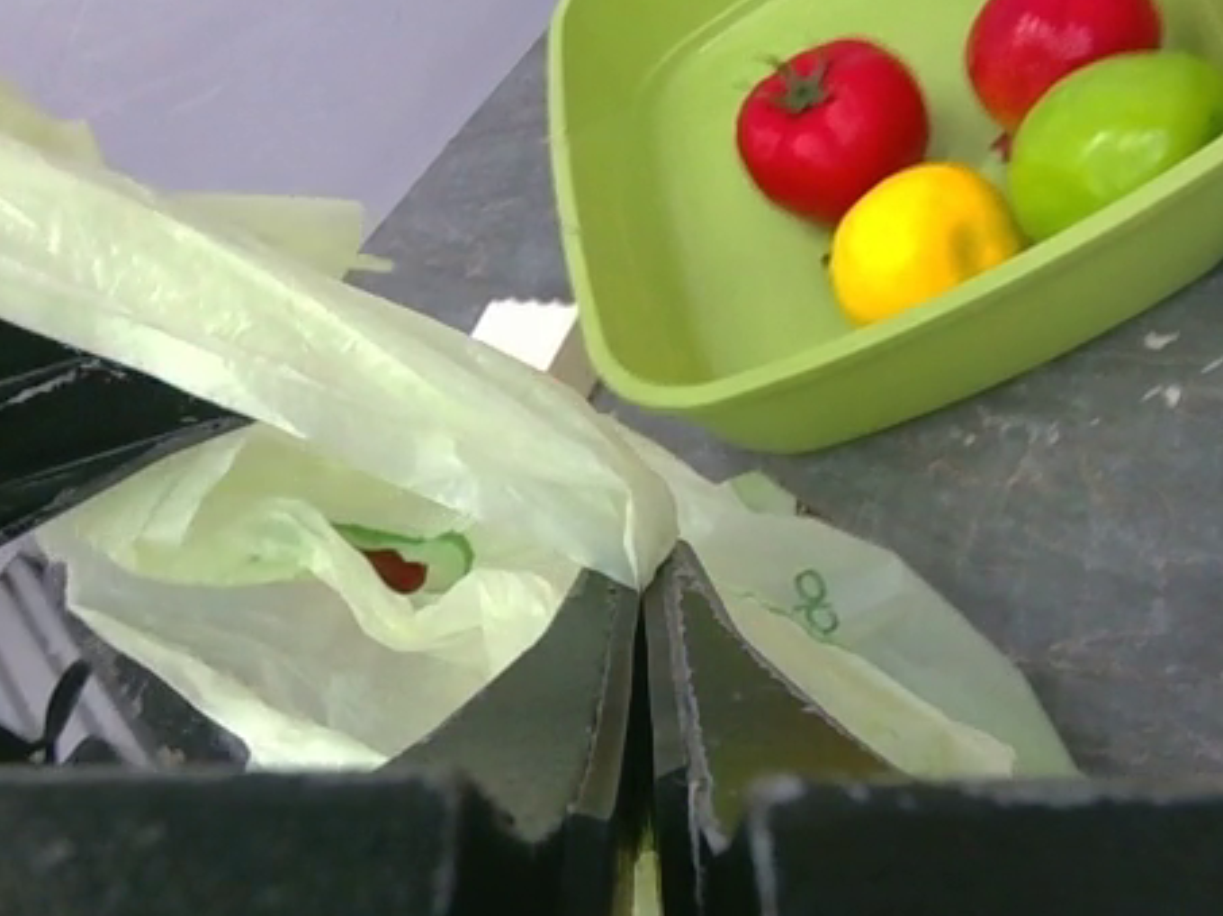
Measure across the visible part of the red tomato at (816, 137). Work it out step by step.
Real size ≈ 7.6 cm
Edge pixels: (757, 182), (907, 71)
Size in pixels = √((907 - 757)² + (182 - 71)²) = 187 px
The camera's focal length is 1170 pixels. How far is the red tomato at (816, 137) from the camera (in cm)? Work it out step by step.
Depth = focal length · real size / size in pixels = 1170 · 7.6 / 187 = 47.6 cm
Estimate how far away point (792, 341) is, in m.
0.505
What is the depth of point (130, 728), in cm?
59.7
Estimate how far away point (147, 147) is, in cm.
72.2
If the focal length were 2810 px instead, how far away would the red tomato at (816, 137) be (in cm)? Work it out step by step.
Depth = focal length · real size / size in pixels = 2810 · 7.6 / 187 = 114.2 cm
